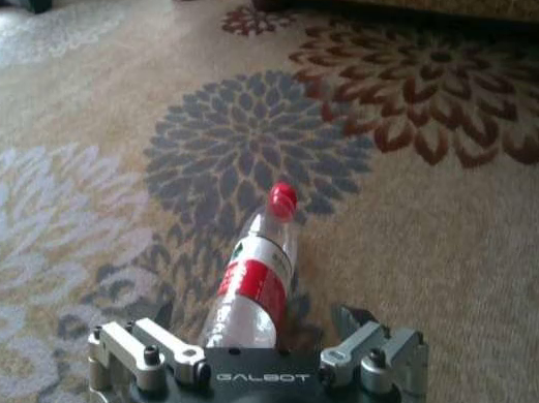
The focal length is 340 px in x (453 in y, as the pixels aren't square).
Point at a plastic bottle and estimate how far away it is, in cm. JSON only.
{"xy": [245, 316], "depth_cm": 27.0}
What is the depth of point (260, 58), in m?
0.71
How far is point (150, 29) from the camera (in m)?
0.92
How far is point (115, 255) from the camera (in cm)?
41.2
